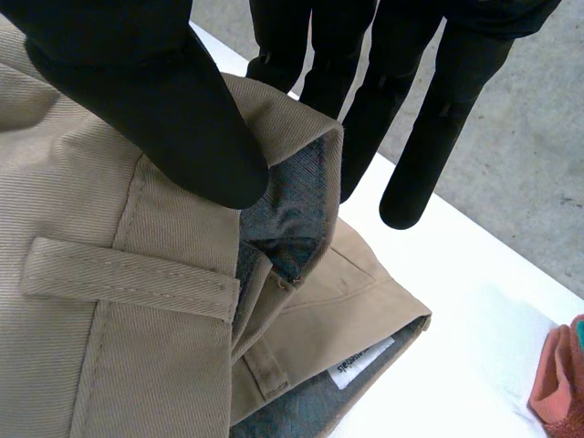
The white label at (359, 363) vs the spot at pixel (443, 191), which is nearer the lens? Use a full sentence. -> In the depth comparison of the white label at (359, 363) and the spot at pixel (443, 191), the closer one is the white label at (359, 363).
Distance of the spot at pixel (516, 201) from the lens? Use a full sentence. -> The camera depth at the spot at pixel (516, 201) is 22.5 inches.
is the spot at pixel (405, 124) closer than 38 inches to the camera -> Yes.
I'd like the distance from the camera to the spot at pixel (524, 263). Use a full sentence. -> The distance between the lens and the spot at pixel (524, 263) is 22.3 inches.
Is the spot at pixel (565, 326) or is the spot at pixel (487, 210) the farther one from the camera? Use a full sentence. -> Of the two, the spot at pixel (565, 326) and the spot at pixel (487, 210), the farther is the spot at pixel (487, 210).
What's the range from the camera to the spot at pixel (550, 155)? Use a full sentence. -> From the viewpoint of this photo, the spot at pixel (550, 155) is 21.0 inches away.
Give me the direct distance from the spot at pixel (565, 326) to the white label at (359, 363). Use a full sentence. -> Going straight from the spot at pixel (565, 326) to the white label at (359, 363) covers 12.2 inches.
